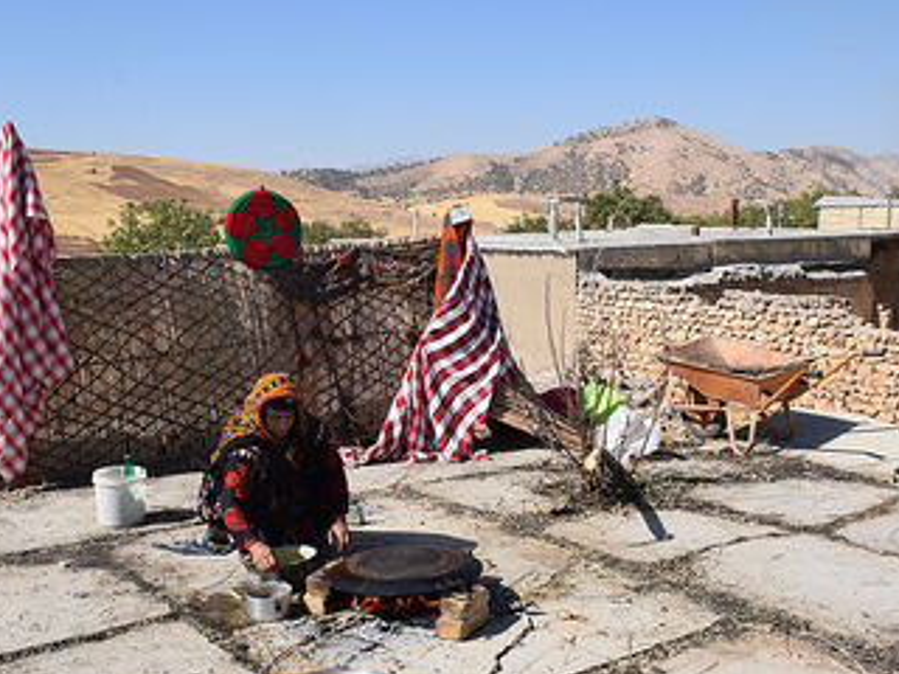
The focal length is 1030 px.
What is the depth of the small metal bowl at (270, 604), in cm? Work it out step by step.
Opposite edges: (242, 600), (292, 600)
True size ~ 24.2 cm
Size in the image = 292 - 242 = 50 px
Depth = focal length * true size / size in the image = 1030 * 24.2 / 50 = 498.5 cm
